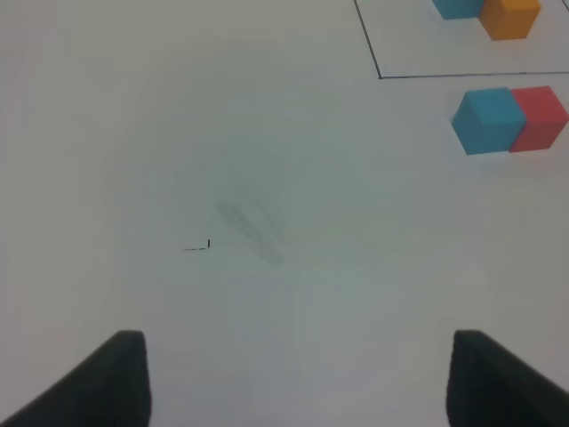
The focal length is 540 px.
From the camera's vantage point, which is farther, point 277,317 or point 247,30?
point 247,30

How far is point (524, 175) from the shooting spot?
17.55 inches

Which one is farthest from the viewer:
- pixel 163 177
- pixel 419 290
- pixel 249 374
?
pixel 163 177

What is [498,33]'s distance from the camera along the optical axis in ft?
1.79

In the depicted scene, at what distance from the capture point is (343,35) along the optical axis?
54.0cm

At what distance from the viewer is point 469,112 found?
1.460 ft

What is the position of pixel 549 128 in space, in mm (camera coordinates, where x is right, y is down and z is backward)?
(214, -66, -440)

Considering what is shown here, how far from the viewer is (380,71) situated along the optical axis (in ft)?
1.68

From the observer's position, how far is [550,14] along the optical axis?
0.58 m

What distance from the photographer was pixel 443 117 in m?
0.48

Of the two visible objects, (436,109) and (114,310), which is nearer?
(114,310)

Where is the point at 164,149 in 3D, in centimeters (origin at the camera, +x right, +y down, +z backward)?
(-9.7, -4.9, -44.1)

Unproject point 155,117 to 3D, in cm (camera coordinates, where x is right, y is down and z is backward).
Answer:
(-10.9, -7.9, -46.1)

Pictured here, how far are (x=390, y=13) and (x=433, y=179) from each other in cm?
21.8

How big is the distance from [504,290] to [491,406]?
30.7 centimetres

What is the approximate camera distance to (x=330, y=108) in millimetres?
479

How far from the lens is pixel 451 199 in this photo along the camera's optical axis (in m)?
0.43

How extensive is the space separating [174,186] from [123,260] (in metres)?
0.07

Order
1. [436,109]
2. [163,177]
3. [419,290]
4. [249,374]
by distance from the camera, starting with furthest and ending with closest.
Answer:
[436,109] > [163,177] > [419,290] > [249,374]

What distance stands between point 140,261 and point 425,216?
0.704ft

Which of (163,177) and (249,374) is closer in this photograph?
(249,374)

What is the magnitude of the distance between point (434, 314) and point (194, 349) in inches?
6.39

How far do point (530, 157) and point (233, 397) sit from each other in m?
0.31
